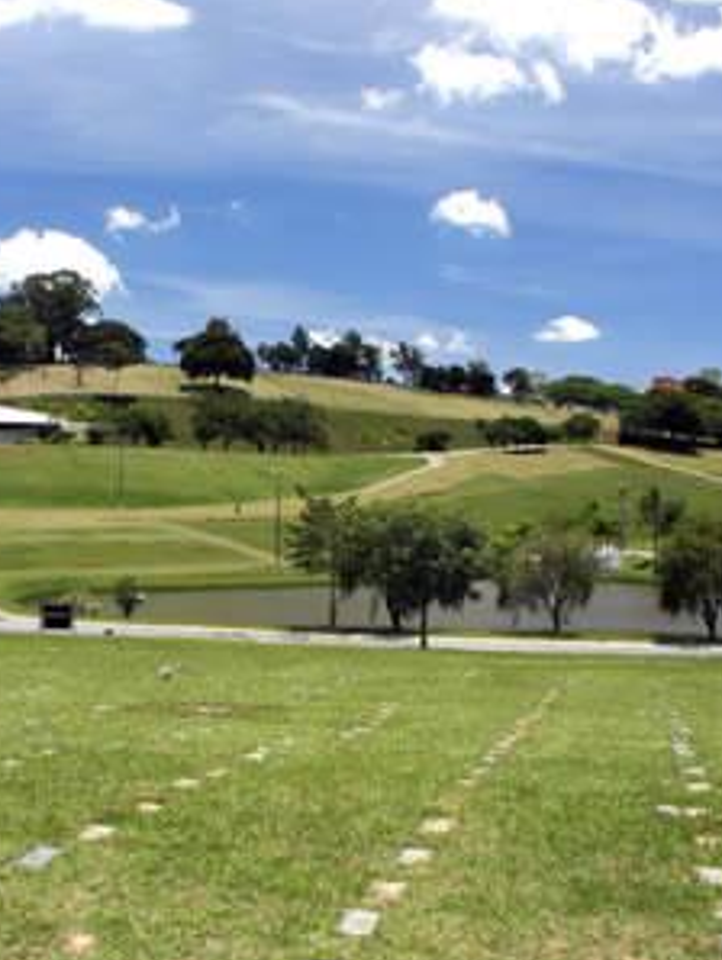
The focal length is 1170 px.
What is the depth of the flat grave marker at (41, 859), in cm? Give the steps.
Edges: (19, 870), (57, 846)
Physical size across the line of sight ≈ 35.4 cm
Size in pixels = √((57 − 19)² + (870 − 846)²) = 45 px
Depth = focal length × physical size ÷ size in pixels = 1170 × 35.4 ÷ 45 = 920.4 cm
